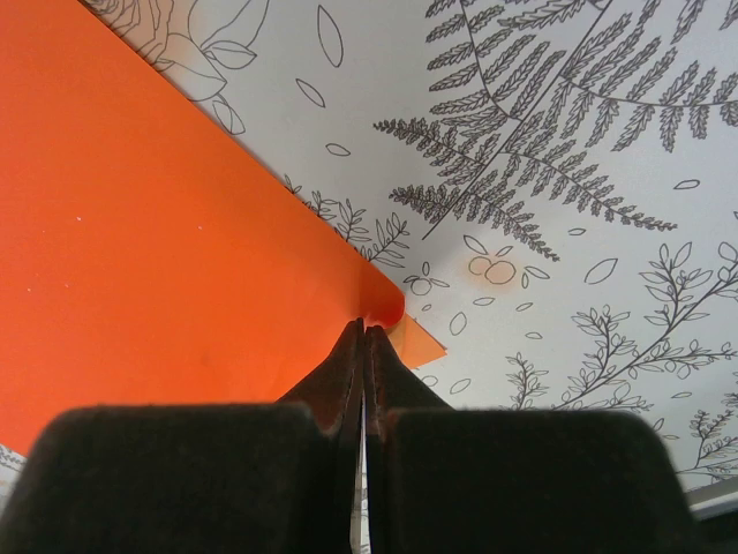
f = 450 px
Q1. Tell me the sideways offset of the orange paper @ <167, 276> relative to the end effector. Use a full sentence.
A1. Laterally, the orange paper @ <167, 276> lies away from the gripper tips by 0.068 meters left.

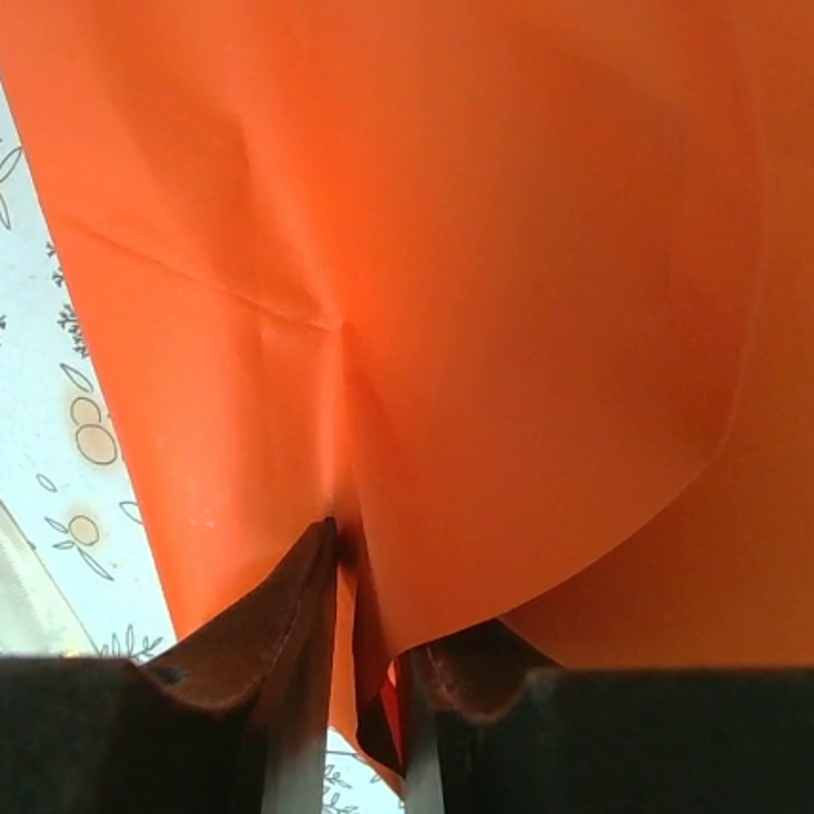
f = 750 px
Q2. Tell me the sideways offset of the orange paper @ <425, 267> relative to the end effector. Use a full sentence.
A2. Laterally, the orange paper @ <425, 267> lies away from the gripper tips by 0.011 meters right.

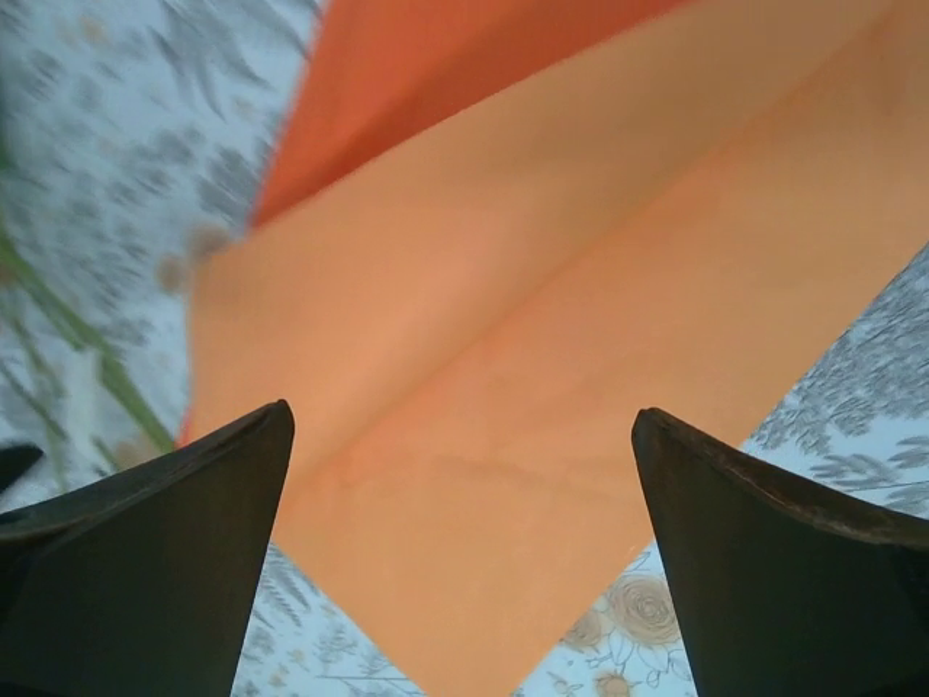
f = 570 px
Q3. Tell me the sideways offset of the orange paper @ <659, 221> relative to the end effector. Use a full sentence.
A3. Laterally, the orange paper @ <659, 221> lies away from the gripper tips by 0.081 meters right.

